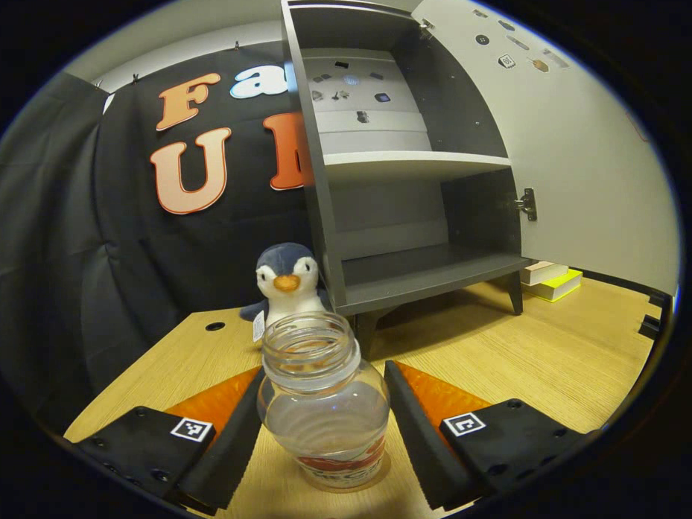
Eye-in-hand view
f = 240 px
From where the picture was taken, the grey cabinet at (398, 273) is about 40.0 cm away.
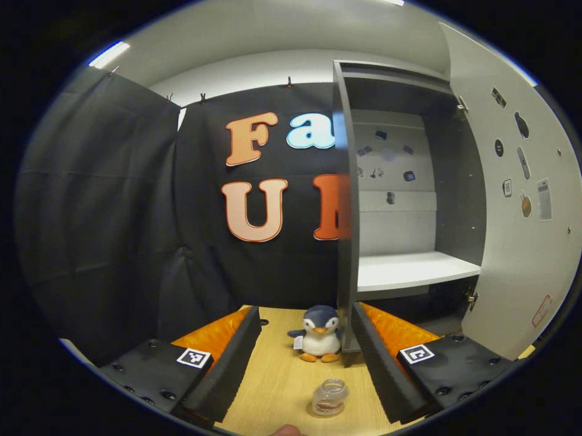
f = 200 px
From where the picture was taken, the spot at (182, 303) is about 78.2 cm away.
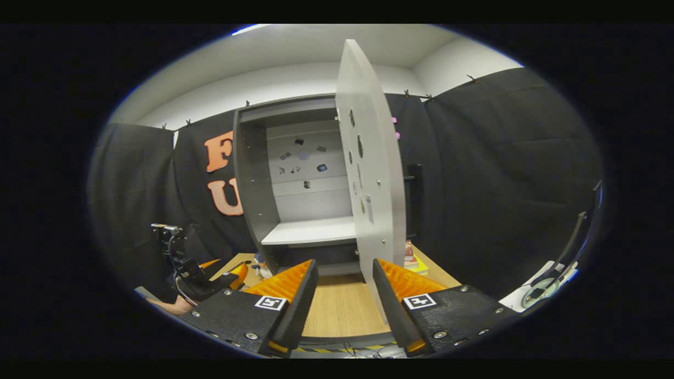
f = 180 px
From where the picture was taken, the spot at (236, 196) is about 104.4 cm away.
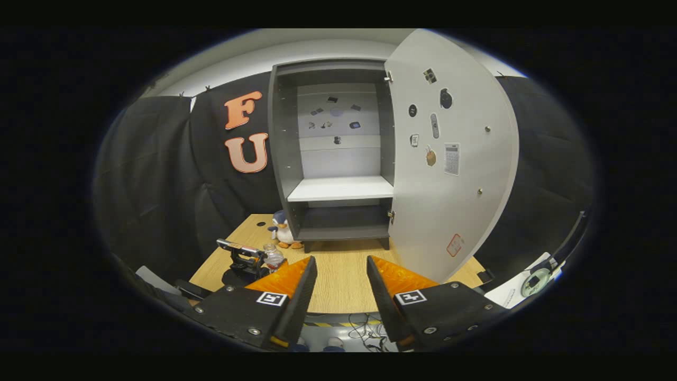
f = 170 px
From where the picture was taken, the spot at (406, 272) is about 10.5 cm away.
